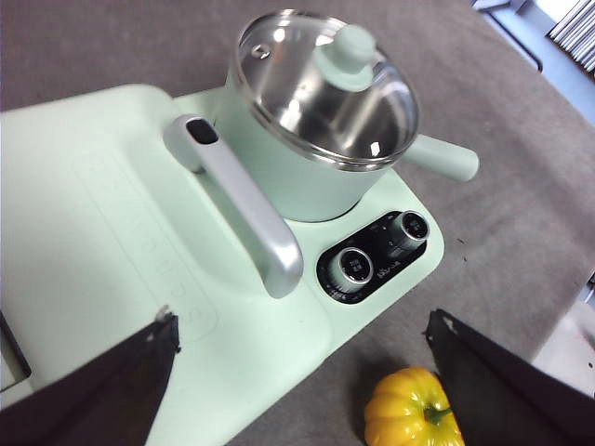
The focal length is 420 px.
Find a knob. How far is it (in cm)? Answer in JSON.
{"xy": [350, 268], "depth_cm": 33.6}
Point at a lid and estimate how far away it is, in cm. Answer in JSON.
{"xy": [319, 84], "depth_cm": 31.1}
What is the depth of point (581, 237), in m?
0.61
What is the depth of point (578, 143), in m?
0.74
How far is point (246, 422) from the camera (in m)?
0.25
